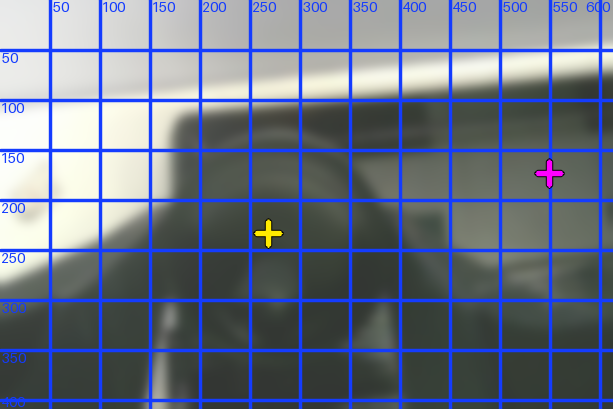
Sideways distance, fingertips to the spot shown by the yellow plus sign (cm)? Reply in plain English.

From here, 0.1 cm left.

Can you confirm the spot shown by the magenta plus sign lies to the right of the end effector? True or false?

true

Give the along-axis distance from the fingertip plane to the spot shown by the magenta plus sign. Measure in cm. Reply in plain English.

Approx. 6.8 cm.

